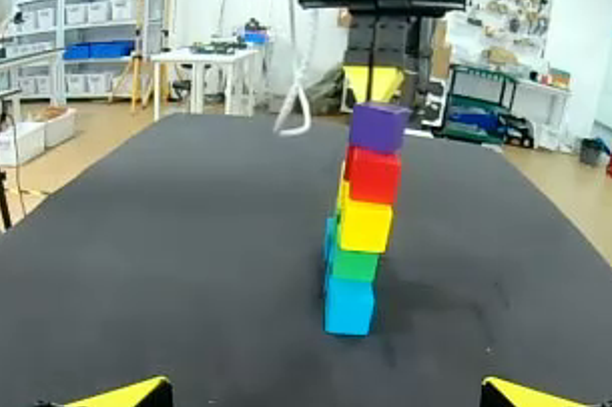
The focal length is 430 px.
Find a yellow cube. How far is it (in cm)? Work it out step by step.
Pixel: (366, 221)
Opposite edges: (360, 252), (369, 203)
Size in pixels = sqrt((369 - 360)**2 + (252 - 203)**2) = 50 px
True size ~ 3.3 cm
Distance from the camera = focal length * true size / size in pixels = 430 * 3.3 / 50 = 28.4 cm
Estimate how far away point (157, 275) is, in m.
0.325
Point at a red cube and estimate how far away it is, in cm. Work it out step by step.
Pixel: (372, 171)
Opposite edges: (347, 172), (398, 179)
Size in pixels = sqrt((398 - 347)**2 + (179 - 172)**2) = 51 px
True size ~ 3.4 cm
Distance from the camera = focal length * true size / size in pixels = 430 * 3.4 / 51 = 28.7 cm
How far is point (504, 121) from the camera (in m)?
4.169
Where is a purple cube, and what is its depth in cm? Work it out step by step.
Pixel: (380, 125)
Opposite edges: (352, 121), (403, 133)
Size in pixels = sqrt((403 - 352)**2 + (133 - 121)**2) = 52 px
True size ~ 3.5 cm
Distance from the camera = focal length * true size / size in pixels = 430 * 3.5 / 52 = 28.9 cm
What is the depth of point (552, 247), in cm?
46.0
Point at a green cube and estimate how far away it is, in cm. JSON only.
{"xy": [354, 265], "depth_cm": 28.8}
